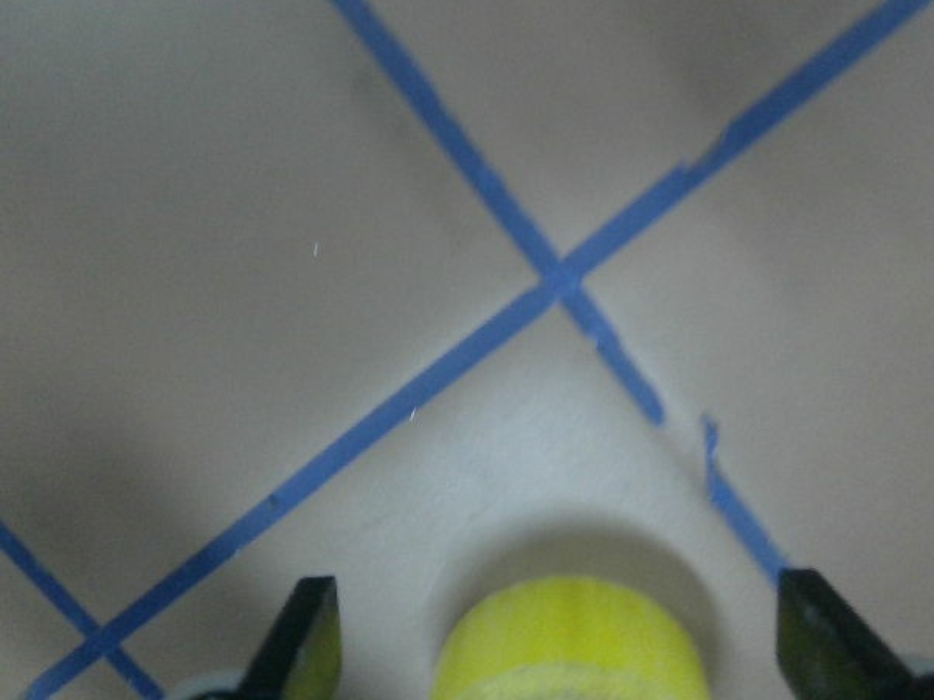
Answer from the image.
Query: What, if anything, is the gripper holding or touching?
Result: Nothing that can be clearly seen
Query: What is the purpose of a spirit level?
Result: A spirit level is used to check whether a surface is exactly horizontal or vertical.
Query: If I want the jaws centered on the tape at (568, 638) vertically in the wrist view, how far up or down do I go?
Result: Down: 55 mm
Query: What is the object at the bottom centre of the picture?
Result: It is a bright yellow object with a rounded top edge, only partly in view.
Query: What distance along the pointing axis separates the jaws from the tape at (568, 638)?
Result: 77 mm
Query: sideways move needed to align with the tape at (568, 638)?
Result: Right: 11 mm
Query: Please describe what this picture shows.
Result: The picture shows a blurry view of a pale grey surface crossed by blue lines that resemble tape, with a rounded yellow object at the bottom centre and dark gripper-like parts on either side of it.
